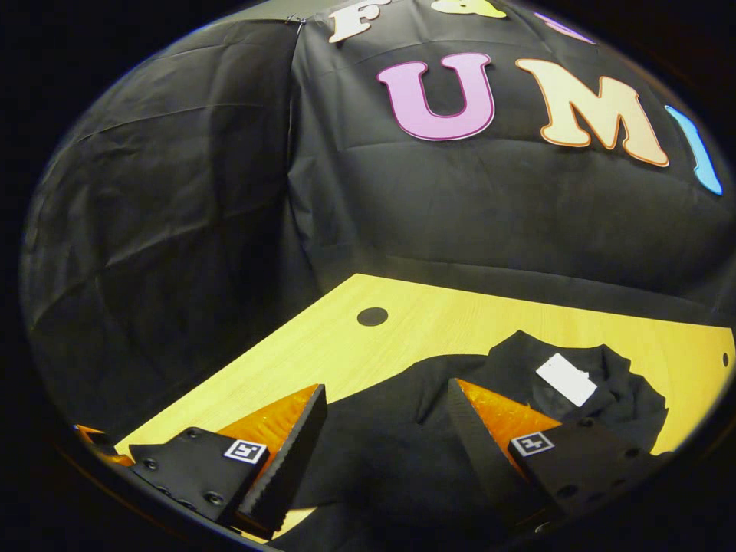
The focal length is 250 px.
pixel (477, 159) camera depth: 46 centimetres.
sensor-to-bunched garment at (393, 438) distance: 19 centimetres.
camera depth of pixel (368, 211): 67 centimetres.
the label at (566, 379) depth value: 19 centimetres.
